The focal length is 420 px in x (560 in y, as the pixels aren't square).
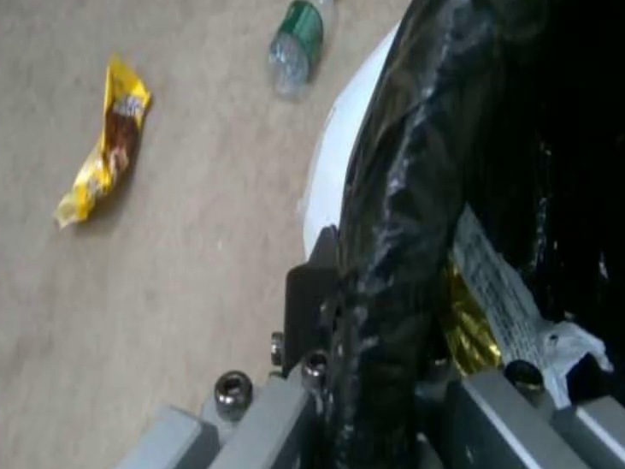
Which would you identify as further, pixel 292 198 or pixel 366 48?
pixel 366 48

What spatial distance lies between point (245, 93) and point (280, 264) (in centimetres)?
20.9

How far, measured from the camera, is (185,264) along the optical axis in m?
0.492

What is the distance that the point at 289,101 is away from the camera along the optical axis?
1.884ft

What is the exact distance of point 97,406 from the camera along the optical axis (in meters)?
0.438

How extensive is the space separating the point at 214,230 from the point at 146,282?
9.3 centimetres

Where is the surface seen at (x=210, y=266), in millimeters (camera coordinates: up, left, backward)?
(-29, 121, -489)

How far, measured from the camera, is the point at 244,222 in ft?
1.664

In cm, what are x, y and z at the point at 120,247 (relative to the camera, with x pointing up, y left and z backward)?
(-1.2, 24.0, -51.0)

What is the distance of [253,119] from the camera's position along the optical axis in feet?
1.859

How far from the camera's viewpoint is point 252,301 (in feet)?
1.534

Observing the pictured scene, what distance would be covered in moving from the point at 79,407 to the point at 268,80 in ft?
1.291

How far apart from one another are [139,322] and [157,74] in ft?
0.965

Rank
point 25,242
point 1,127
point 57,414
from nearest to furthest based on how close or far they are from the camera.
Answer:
point 57,414
point 25,242
point 1,127

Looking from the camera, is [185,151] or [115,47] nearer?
[185,151]

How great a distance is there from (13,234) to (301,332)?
1.876 ft

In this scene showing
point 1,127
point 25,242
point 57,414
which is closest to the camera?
point 57,414

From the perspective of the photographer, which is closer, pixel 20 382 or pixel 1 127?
pixel 20 382

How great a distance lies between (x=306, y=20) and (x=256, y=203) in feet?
0.630

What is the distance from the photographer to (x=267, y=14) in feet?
2.110

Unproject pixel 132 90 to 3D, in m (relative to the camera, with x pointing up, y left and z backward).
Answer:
(0.152, 0.254, -0.579)

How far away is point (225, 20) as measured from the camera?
64.7cm

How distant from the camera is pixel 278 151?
0.543 m
